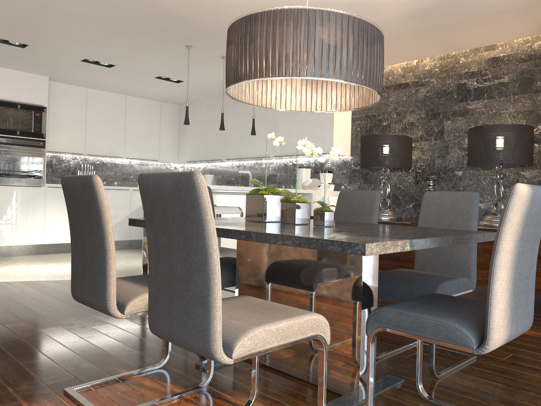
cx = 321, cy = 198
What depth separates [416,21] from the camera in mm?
4143

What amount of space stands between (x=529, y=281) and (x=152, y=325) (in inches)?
53.0

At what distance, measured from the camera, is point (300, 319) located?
1593mm

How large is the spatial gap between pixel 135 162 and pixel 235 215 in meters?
2.66

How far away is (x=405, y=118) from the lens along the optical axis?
556 centimetres

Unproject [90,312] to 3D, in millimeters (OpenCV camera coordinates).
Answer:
(-1733, 851, 3477)

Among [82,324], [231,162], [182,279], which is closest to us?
[182,279]

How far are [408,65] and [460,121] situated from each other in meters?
0.99

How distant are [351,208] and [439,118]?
97.2 inches

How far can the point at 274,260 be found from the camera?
2410mm

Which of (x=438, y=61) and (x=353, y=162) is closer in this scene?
(x=438, y=61)

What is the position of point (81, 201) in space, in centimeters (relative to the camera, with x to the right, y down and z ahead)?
(-98, 1, 189)

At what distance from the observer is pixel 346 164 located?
6.12 metres

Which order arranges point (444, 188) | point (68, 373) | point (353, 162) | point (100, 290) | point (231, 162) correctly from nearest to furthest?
point (100, 290) < point (68, 373) < point (444, 188) < point (353, 162) < point (231, 162)

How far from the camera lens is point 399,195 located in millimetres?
5597

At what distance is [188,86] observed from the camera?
686cm

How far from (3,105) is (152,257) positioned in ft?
19.7

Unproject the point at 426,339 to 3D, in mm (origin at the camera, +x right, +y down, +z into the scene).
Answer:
(374, 502, 1658)

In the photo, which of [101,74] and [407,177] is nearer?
[407,177]

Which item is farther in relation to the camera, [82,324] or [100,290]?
[82,324]

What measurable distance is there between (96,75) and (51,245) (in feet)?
8.17

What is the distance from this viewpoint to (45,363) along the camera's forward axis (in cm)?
242

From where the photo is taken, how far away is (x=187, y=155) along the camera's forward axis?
809 centimetres
